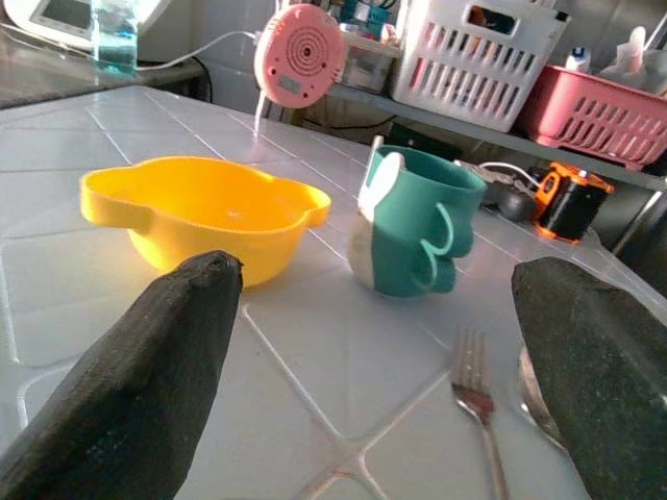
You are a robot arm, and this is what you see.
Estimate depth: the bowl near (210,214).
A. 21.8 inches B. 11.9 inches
B. 11.9 inches
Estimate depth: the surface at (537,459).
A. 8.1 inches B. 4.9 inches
A. 8.1 inches
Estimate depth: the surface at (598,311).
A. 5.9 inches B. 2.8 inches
B. 2.8 inches
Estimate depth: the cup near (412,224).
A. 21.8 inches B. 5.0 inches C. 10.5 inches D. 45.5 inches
C. 10.5 inches
